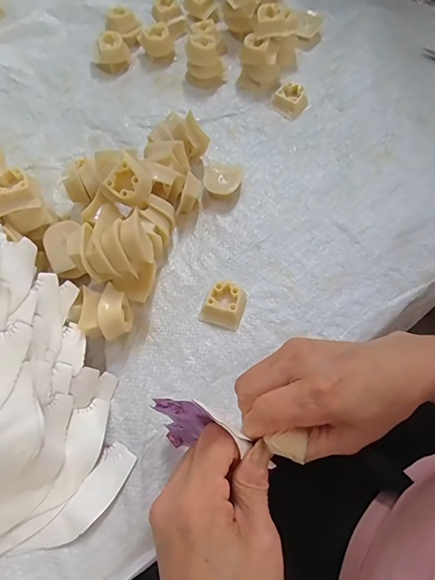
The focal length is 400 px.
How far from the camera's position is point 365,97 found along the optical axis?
1.604 feet

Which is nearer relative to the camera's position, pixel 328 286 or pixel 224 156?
pixel 328 286

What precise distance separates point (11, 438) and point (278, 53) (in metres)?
0.501

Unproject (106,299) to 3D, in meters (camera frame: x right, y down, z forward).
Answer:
(-0.095, 0.009, 0.345)

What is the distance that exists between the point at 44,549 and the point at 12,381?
0.129 meters

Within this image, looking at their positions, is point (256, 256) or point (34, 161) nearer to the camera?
point (256, 256)

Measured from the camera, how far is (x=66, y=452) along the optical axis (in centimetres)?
31.4

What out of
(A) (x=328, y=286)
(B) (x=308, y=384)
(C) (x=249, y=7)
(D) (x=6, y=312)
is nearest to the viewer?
(B) (x=308, y=384)

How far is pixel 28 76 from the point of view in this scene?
53.4cm

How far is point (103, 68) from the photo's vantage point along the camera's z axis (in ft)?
1.753

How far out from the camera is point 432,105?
49.8cm

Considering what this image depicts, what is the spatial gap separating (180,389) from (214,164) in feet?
0.828

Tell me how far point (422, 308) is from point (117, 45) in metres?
0.483

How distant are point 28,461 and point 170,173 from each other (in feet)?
0.929

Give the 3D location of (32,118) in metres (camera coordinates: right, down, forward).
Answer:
(-0.223, -0.207, 0.499)

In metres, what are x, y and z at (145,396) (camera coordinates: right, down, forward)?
(-0.063, 0.093, 0.349)

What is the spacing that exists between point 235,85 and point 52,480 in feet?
1.590

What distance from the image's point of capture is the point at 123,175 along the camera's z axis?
1.223ft

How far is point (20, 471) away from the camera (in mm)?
290

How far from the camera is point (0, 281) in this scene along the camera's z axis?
11.64 inches

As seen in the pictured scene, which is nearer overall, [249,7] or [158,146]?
[158,146]

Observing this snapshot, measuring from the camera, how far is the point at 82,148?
1.570 ft

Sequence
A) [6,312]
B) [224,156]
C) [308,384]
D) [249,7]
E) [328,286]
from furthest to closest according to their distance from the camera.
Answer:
[249,7] → [224,156] → [328,286] → [6,312] → [308,384]
